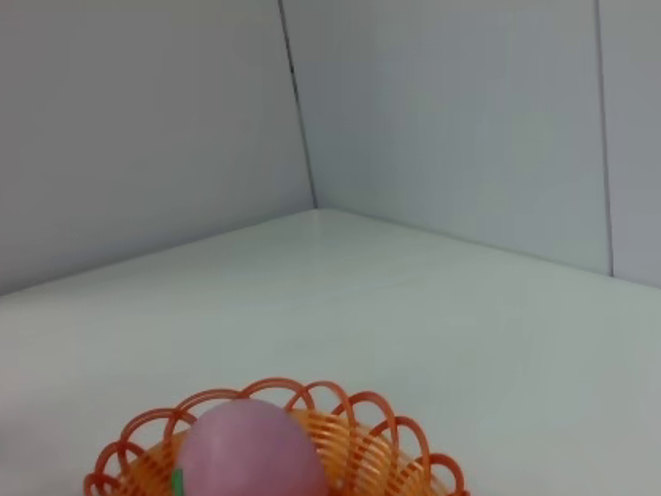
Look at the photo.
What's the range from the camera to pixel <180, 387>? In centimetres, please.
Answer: Maybe 57.5 cm.
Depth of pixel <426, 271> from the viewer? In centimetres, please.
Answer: Its depth is about 71.6 cm.
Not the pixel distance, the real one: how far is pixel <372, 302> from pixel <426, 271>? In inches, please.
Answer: About 2.7 in, straight-line.
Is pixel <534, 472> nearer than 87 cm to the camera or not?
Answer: Yes
